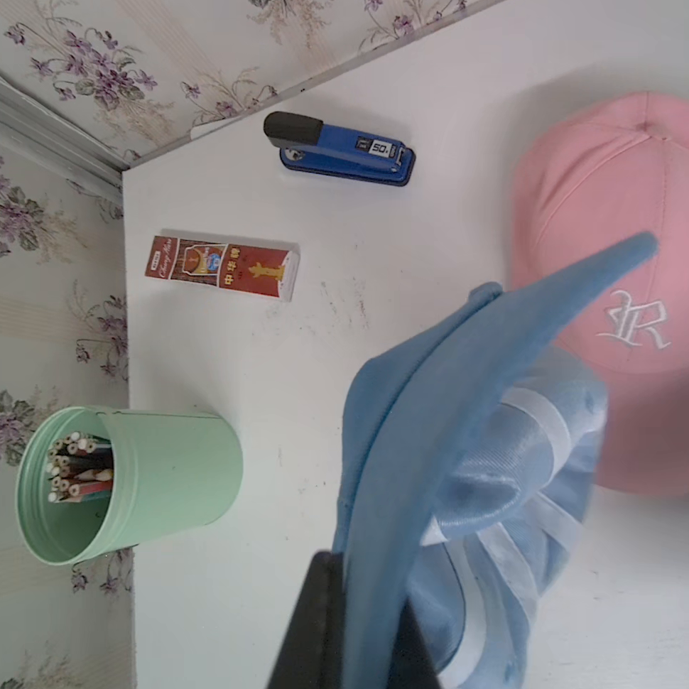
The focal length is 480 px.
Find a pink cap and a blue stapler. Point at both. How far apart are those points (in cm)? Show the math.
Pink cap: at (647, 163), depth ≈ 29.5 cm
Blue stapler: at (320, 149), depth ≈ 47.3 cm
Difference in the image plane ≈ 22.4 cm
Depth difference = 47.3 − 29.5 = 17.8 cm
Total distance = √(difference in the image plane² + depth difference²) = √(22.4² + 17.8²) = 28.6 cm
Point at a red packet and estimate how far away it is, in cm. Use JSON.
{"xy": [249, 267], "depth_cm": 50.9}
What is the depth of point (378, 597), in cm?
7.1
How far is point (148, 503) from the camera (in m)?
0.37
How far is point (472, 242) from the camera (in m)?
0.44
